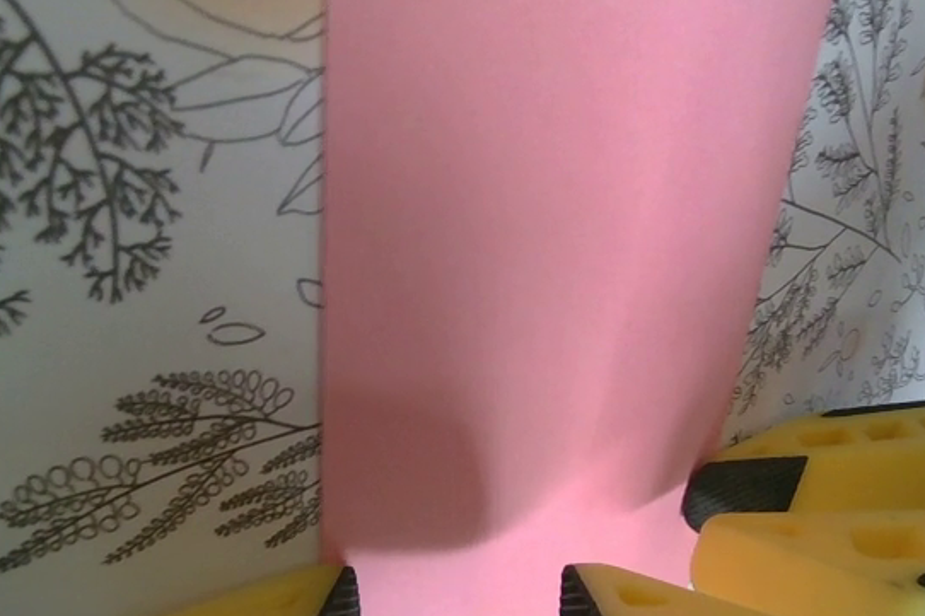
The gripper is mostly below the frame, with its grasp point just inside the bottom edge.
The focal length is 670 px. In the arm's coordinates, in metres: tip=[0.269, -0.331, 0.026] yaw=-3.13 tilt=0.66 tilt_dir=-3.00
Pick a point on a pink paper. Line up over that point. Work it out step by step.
Pink paper: at (565, 113)
Where the gripper would land: (417, 553)
Offset right in the image: about 0.026 m
Offset up in the image: about 0.063 m
Image right, in the arm's axes = (cos(yaw), sin(yaw)) = (cos(-3.13), sin(-3.13)) = (-1.000, -0.012)
Image up, in the arm's axes = (-sin(yaw), cos(yaw)) = (0.012, -1.000)
Move = offset right * image right + offset up * image up = 0.026 * (-1.000, -0.012) + 0.063 * (0.012, -1.000) = (-0.025, -0.063) m
New position = tip + move = (0.269, -0.331) + (-0.025, -0.063) = (0.244, -0.394) m
Length of the move = sqrt((-0.025)^2 + (-0.063)^2) = 0.068 m
Lined up to begin with (within 0.02 m)? 0.068 >= 0.02, so no
